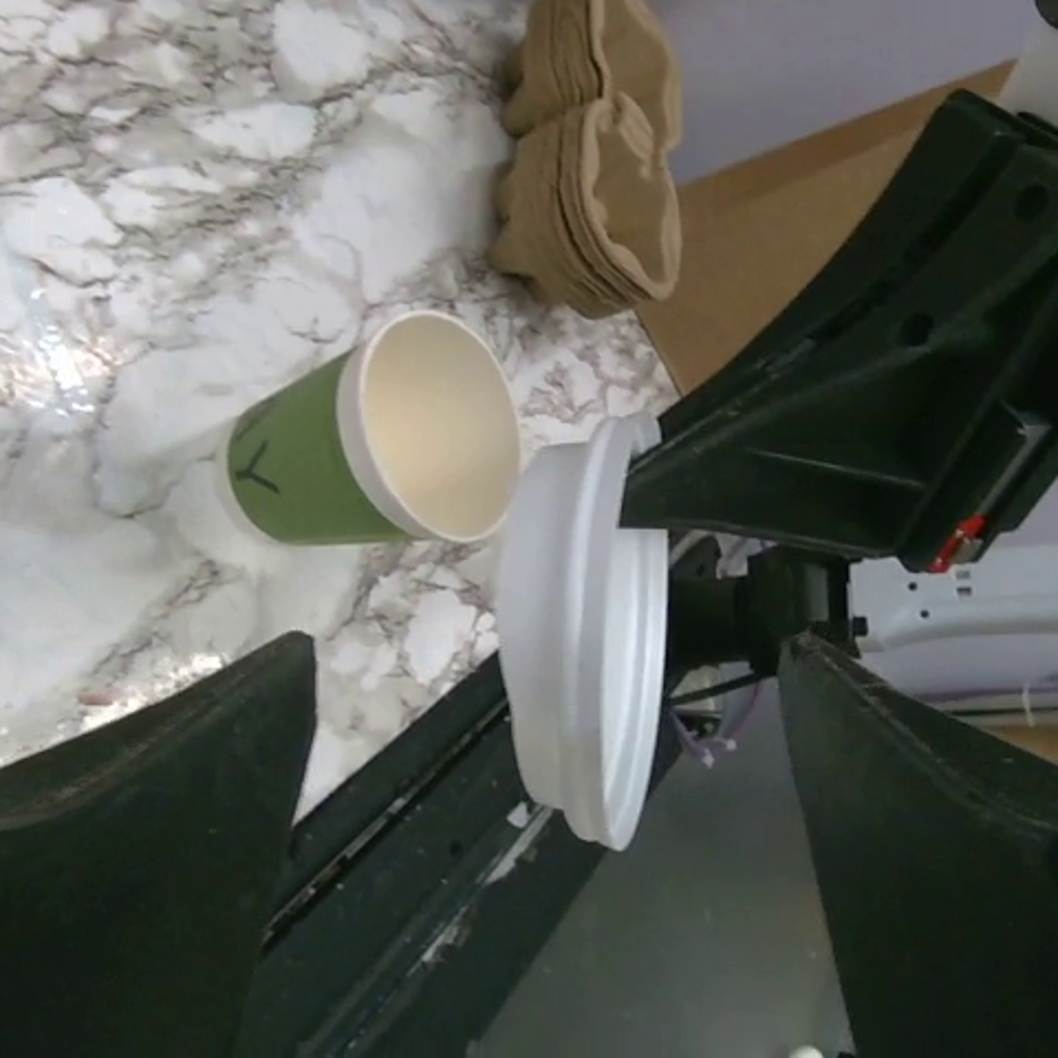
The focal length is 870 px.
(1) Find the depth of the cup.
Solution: 32 cm
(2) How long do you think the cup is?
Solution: 12 cm
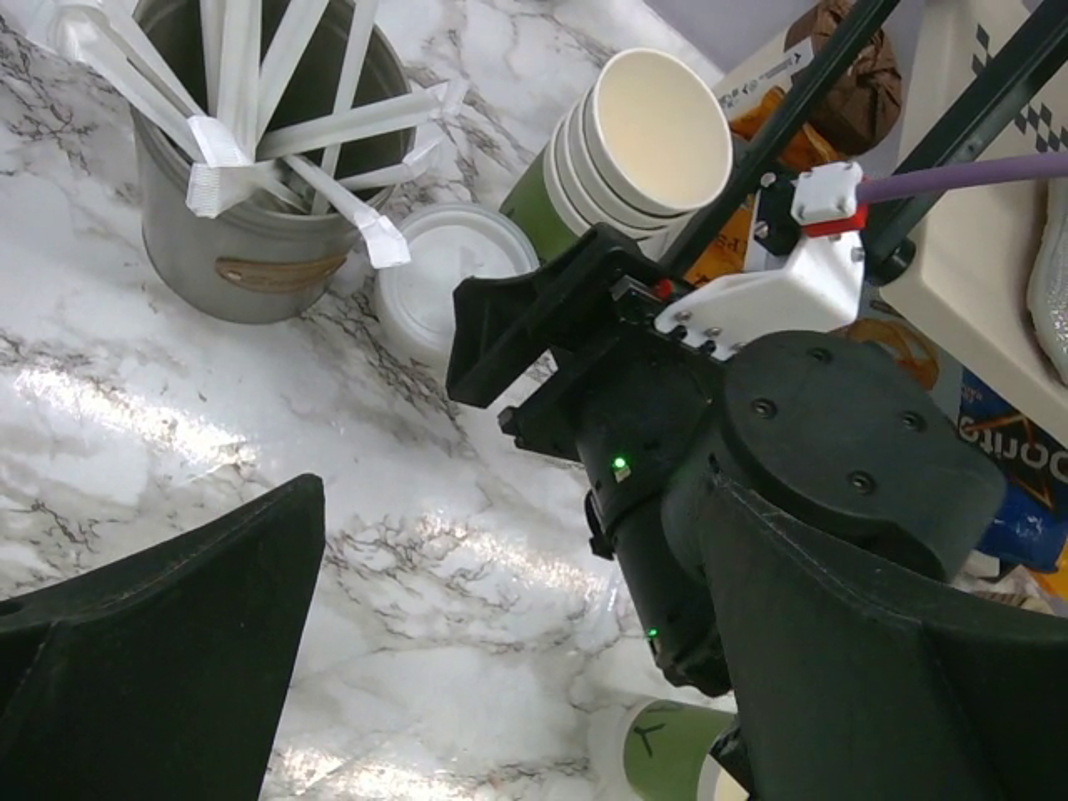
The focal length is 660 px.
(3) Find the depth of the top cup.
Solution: 34 cm
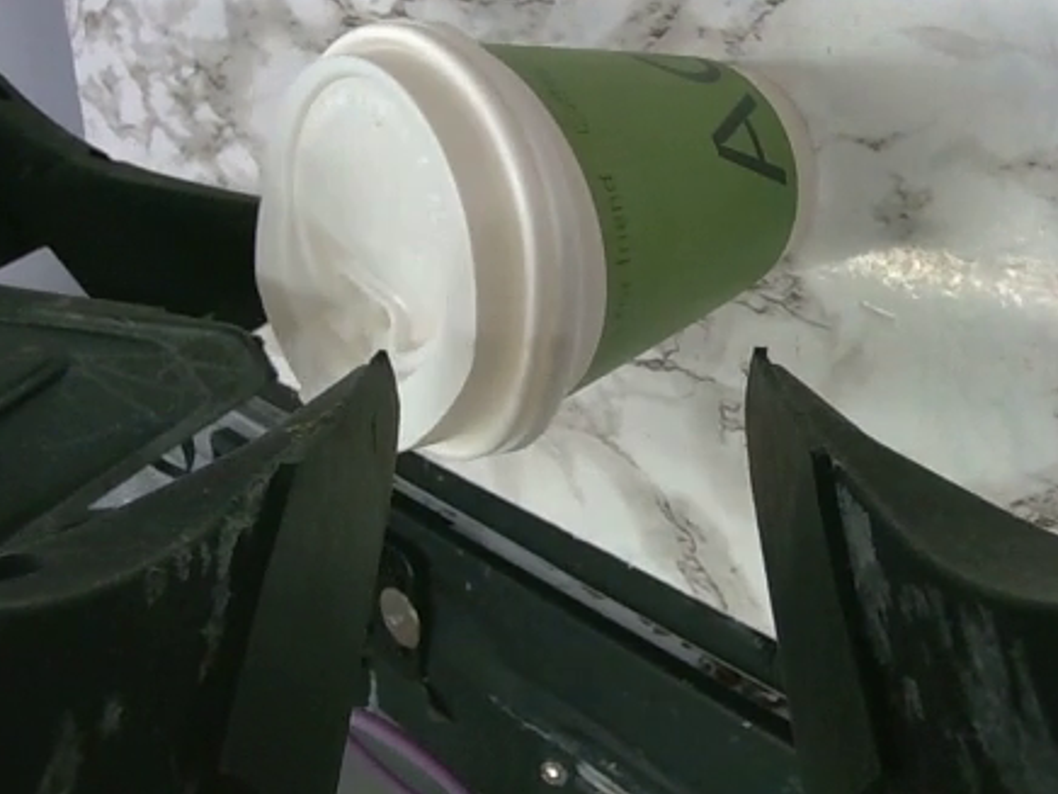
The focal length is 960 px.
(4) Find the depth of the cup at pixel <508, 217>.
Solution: 16 cm
